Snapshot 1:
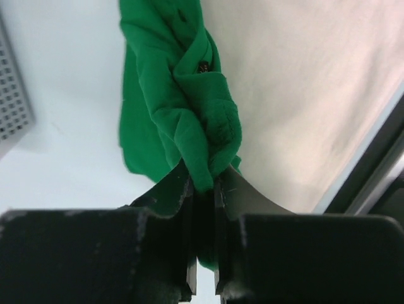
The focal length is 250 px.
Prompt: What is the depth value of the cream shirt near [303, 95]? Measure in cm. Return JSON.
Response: {"value_cm": 21.0}

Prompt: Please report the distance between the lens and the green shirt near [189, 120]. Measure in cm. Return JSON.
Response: {"value_cm": 12.1}

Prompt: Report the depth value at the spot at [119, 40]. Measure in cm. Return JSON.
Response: {"value_cm": 26.5}

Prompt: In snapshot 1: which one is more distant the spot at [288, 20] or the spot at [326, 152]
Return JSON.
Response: {"value": "spot at [326, 152]"}

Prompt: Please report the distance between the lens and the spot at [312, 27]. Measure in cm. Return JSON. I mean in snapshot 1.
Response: {"value_cm": 18.7}

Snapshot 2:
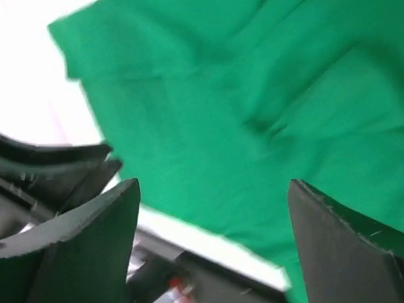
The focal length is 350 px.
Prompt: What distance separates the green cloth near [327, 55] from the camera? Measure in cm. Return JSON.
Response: {"value_cm": 24.5}

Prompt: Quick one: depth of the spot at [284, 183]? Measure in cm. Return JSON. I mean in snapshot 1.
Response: {"value_cm": 25.2}

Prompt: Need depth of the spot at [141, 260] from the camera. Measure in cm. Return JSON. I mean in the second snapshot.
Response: {"value_cm": 68.4}

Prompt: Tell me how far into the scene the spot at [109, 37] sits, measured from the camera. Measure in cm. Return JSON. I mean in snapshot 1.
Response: {"value_cm": 26.8}

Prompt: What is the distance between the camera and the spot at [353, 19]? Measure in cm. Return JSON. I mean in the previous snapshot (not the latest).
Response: {"value_cm": 17.7}

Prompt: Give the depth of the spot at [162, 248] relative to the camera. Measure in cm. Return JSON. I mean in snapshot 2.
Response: {"value_cm": 68.9}

